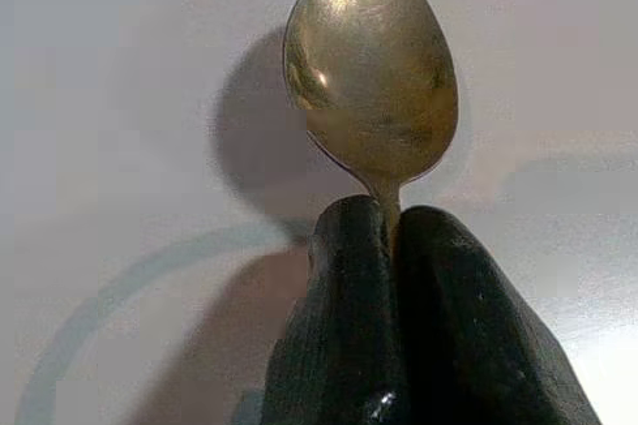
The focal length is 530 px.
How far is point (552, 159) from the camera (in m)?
0.126
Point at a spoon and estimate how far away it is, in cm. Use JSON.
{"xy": [373, 63], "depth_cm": 12.0}
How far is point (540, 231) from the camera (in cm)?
11.7
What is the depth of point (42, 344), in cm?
9.7
